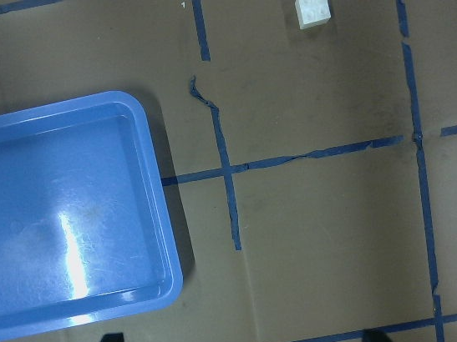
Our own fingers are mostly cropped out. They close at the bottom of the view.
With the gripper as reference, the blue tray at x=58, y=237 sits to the left.
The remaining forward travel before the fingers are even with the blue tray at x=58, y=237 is 332 millimeters.
